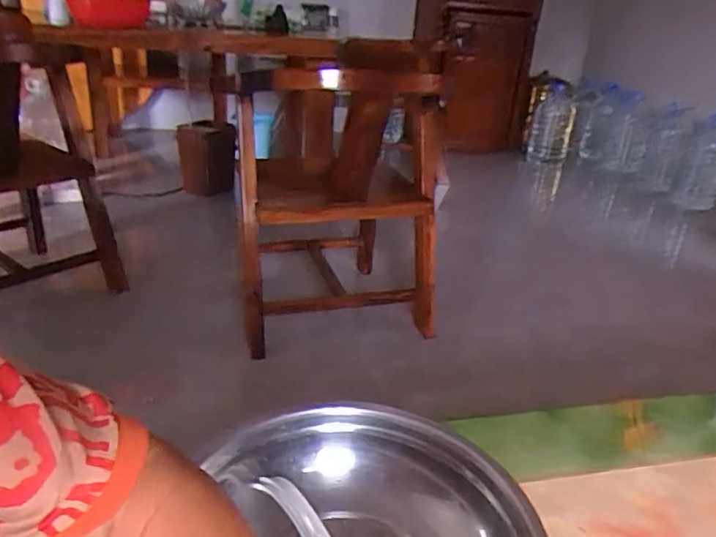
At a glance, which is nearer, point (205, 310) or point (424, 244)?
point (424, 244)

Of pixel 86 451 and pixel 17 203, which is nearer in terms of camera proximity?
pixel 86 451

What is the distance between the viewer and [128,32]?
1.882 metres

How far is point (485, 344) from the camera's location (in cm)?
162.3

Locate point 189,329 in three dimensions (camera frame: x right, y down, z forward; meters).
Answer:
(-0.607, 0.220, 2.057)

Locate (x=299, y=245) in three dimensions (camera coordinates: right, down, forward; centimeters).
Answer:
(-19.0, -7.5, 186.7)

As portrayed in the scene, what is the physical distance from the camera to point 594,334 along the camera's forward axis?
165.3 cm

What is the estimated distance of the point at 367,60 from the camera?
48.87 inches

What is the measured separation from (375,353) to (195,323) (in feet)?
2.410

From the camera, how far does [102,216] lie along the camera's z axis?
177.2 cm

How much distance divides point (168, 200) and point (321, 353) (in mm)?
1387

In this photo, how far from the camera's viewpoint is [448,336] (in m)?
1.648

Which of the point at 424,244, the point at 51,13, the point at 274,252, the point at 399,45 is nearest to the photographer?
the point at 399,45

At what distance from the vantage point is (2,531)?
279 mm

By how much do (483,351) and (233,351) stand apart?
845 mm

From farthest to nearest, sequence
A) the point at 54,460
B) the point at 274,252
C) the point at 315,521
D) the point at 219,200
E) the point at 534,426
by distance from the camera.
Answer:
the point at 219,200, the point at 274,252, the point at 534,426, the point at 315,521, the point at 54,460

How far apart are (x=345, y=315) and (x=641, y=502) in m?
1.162

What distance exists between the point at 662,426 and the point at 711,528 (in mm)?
131

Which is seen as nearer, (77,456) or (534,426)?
(77,456)

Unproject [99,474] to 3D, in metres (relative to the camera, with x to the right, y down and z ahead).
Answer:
(-0.126, 0.101, 0.279)

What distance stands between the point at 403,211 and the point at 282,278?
535 millimetres

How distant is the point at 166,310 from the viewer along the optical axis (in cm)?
211.7

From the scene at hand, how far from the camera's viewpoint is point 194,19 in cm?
229.6
